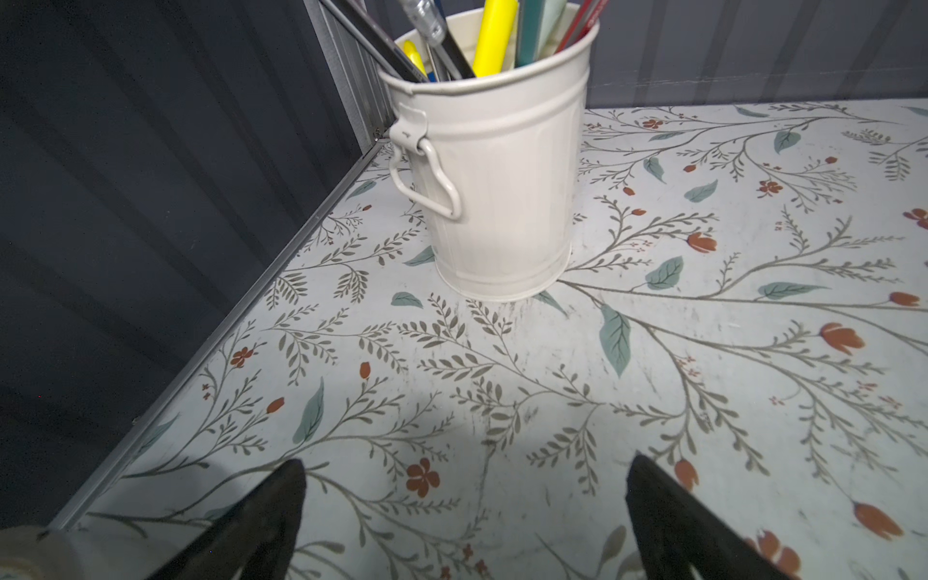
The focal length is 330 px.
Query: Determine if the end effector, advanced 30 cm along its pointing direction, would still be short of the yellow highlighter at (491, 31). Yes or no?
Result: no
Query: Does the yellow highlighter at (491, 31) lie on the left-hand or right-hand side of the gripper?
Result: right
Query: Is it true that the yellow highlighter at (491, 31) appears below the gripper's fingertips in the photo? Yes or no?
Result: no
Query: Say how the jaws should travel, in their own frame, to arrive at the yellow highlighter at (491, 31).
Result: right 1.3 cm, then up 12.1 cm, then forward 12.7 cm
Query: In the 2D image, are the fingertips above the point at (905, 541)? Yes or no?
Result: yes
